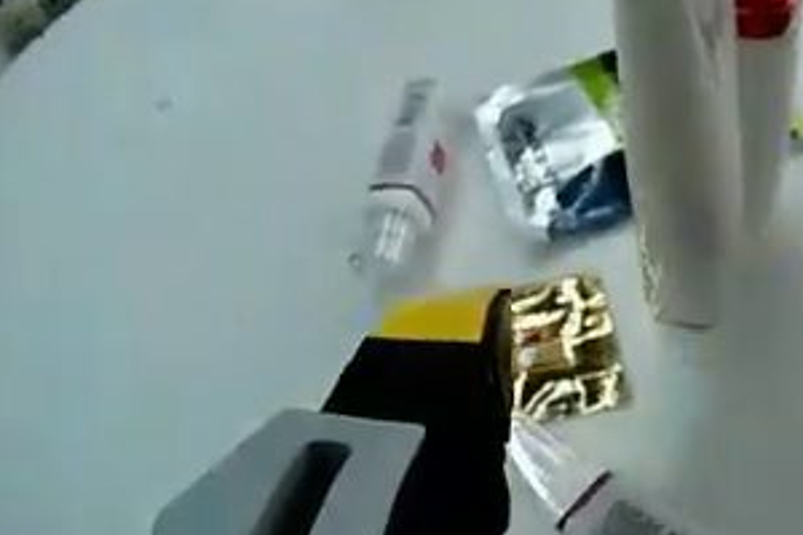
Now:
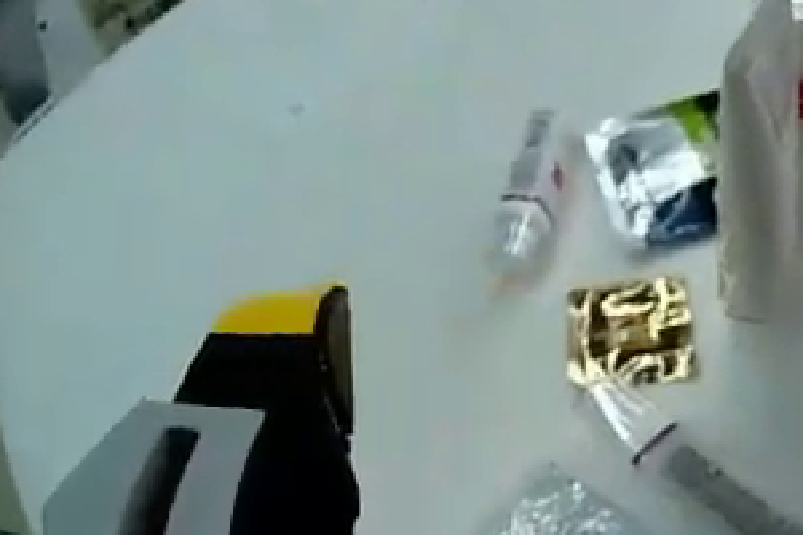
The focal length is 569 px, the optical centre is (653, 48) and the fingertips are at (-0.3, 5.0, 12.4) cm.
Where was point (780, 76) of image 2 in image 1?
out of view
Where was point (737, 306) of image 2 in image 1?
[668, 308]
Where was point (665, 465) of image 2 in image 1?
[598, 530]
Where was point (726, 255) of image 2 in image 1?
[648, 241]
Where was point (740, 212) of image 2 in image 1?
[661, 177]
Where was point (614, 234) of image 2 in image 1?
[509, 224]
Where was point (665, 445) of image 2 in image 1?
[596, 503]
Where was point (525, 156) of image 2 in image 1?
[398, 135]
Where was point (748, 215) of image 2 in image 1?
[673, 181]
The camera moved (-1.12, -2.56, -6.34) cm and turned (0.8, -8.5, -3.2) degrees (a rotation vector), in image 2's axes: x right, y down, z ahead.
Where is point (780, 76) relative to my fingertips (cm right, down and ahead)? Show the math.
In image 1: out of view, so can't triangulate
Estimated depth ≈ 17.5 cm
Right of the camera = (x − centre x) × depth ÷ focal length = (780 − 653) × 17.5 ÷ 569 = 3.9 cm
Down from the camera = (y − centre y) × depth ÷ focal length = (76 − 48) × 17.5 ÷ 569 = 0.9 cm
Offset = (right, down, depth) − fingertips = (3.9, 0.9, 17.5) − (-0.3, 5.0, 12.4) = (4.2, -4.1, 5.1) cm
Between the fingers? no
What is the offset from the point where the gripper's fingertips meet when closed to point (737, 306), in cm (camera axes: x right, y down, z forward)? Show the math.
In image 1: (668, 308)
Lens distortion: too large to triangulate
Estimated depth ≈ 22.7 cm
Right of the camera ≈ 3.6 cm
Down from the camera ≈ 11.2 cm
Offset = (right, down, depth) − fingertips = (3.6, 11.2, 22.7) − (-0.3, 5.0, 12.4) = (3.9, 6.2, 10.3) cm
Between the fingers? no
